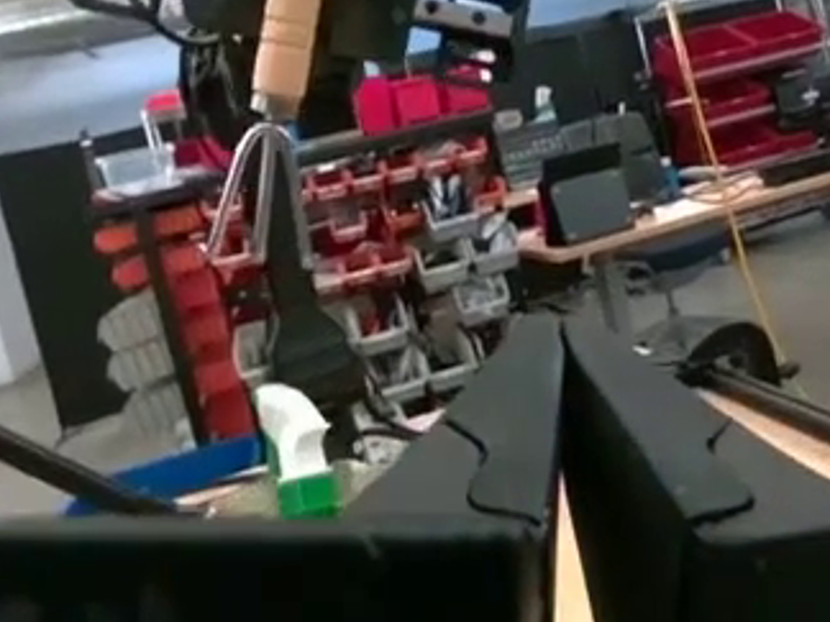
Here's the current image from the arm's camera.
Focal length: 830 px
Question: Say the move that gets the fingers lined up with the wooden-handled rake at <275, 24>.
Answer: Left: 74 millimetres, up: 17 millimetres

Question: How far ahead of the fingertips, along the approach axis, is the wooden-handled rake at <275, 24>?
Answer: 174 millimetres

